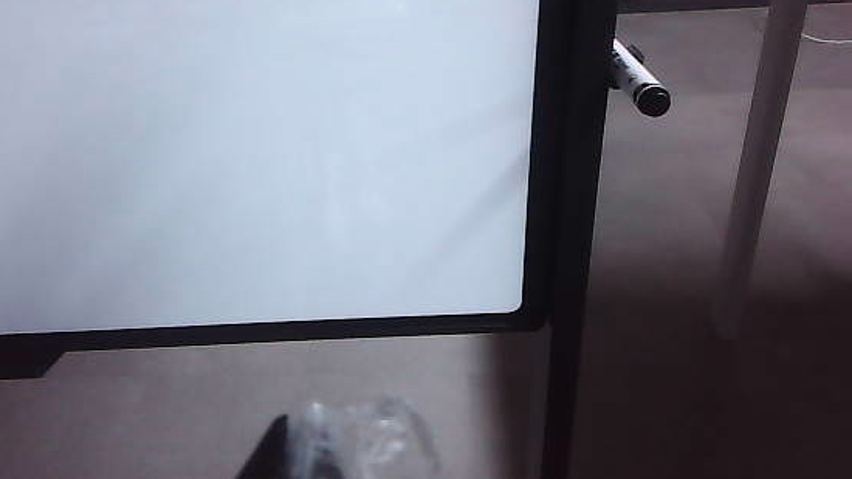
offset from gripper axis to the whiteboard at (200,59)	Left: 0.089 m; down: 0.079 m.
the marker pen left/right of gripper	Right.
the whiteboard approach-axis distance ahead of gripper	0.296 m.
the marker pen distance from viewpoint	0.356 m.
